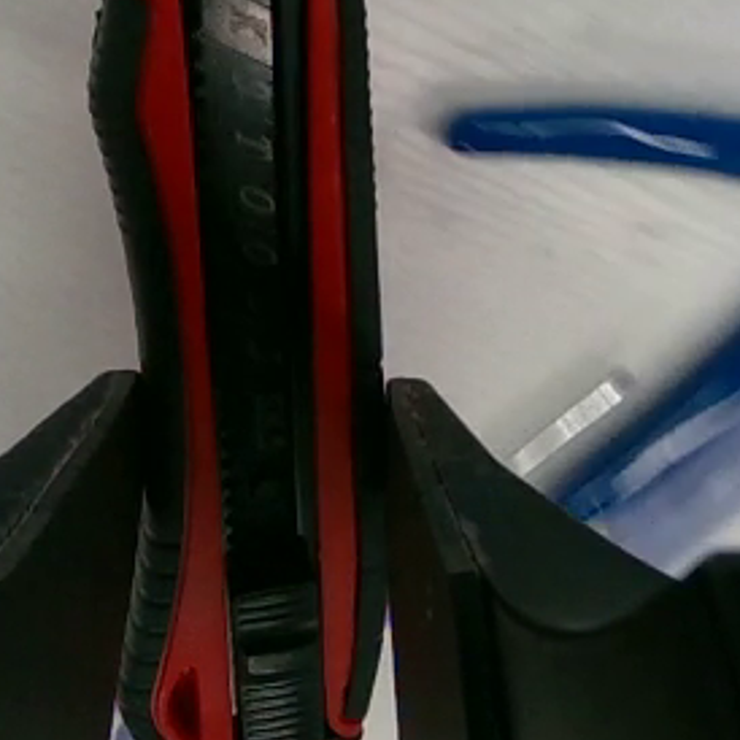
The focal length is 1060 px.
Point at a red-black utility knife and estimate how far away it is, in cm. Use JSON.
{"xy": [233, 41], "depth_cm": 11.5}
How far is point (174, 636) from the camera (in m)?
0.14
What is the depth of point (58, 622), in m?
0.10
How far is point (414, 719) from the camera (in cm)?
10.4
